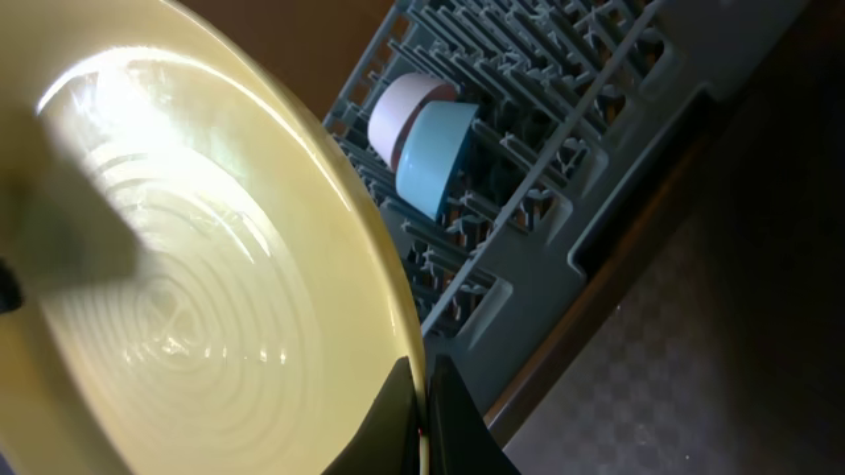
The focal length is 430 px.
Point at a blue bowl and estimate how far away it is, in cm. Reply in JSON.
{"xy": [439, 137], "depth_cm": 36.9}
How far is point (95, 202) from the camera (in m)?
0.14
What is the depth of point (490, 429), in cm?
33.6
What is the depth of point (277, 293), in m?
0.12
